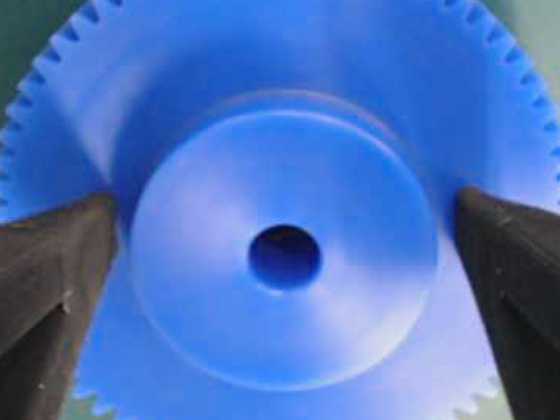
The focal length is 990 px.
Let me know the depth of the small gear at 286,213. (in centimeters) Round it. I'd estimate 16 cm.
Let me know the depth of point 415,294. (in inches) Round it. Its depth is about 7 in.
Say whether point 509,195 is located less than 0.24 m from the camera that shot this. Yes.
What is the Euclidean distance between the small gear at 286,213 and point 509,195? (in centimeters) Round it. I'd say 4 cm.
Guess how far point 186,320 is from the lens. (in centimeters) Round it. Somewhere near 17 cm.
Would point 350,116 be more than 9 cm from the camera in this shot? Yes.
